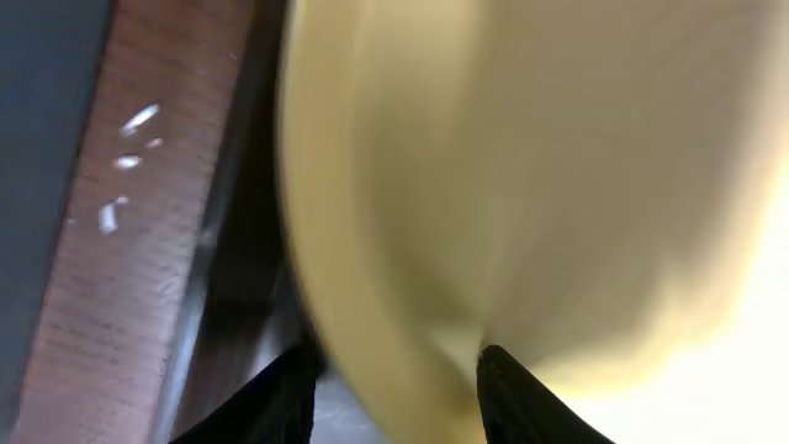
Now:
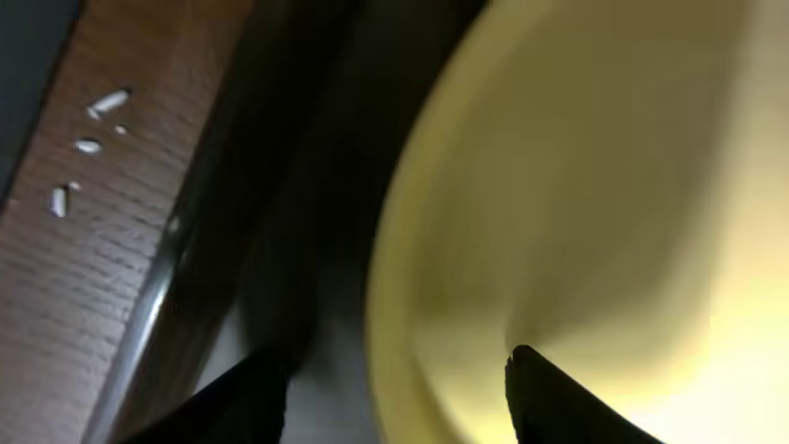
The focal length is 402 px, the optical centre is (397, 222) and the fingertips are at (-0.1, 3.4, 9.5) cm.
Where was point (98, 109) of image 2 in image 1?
[134, 124]
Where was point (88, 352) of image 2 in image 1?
[147, 357]
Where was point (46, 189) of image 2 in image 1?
[97, 206]
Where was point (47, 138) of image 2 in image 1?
[92, 159]
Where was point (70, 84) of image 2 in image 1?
[107, 103]
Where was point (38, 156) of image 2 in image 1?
[87, 176]
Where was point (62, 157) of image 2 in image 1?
[107, 174]
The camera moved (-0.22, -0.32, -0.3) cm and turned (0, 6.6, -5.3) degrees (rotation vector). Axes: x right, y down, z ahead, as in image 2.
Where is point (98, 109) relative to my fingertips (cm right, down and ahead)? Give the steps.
Same point in image 1: (134, 124)
Lens distortion: small
With the camera's turn undone = (134, 124) rotated by (0, -6.6, 5.3) degrees = (74, 87)
Disparity in x = 74 − 98 = -24 px
Pixels from centre = 74 − 397 = -323 px
Depth = (focal length × move right − pixels from centre × move ahead) / disparity = (402 × (-0.22) − (-323) × (-0.3)) / (-24) = (-88.44 − 96.9) / (-24) = -185.34 / (-24) = 7.7 cm
Right of the camera = (x − centre x) × depth / focal length = (98 − 397) × 7.7 / 402 = -5.7 cm
Down from the camera = (y − centre y) × depth / focal length = (109 − 222) × 7.7 / 402 = -2.2 cm
From the fingertips = (right, down, depth) − fingertips = (-5.7, -2.2, 7.7) − (-0.1, 3.4, 9.5) = (-5.6, -5.6, -1.8) cm
If I closed now, would that point be between the fingertips? no
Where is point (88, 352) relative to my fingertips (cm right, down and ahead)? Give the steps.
Same point in image 1: (147, 357)
Lens distortion: small
With the camera's turn undone = (147, 357) rotated by (0, -6.6, 5.3) degrees = (65, 341)
Disparity in x = 65 − 88 = -23 px
Pixels from centre = 65 − 397 = -332 px
Depth = (focal length × move right − pixels from centre × move ahead) / disparity = (402 × (-0.22) − (-332) × (-0.3)) / (-23) = (-88.44 − 99.6) / (-23) = -188.04 / (-23) = 8.2 cm
Right of the camera = (x − centre x) × depth / focal length = (88 − 397) × 8.2 / 402 = -6.3 cm
Down from the camera = (y − centre y) × depth / focal length = (352 − 222) × 8.2 / 402 = 2.7 cm
From the fingertips = (right, down, depth) − fingertips = (-6.3, 2.7, 8.2) − (-0.1, 3.4, 9.5) = (-6.2, -0.7, -1.3) cm
If I closed now, would that point be between the fingertips? no
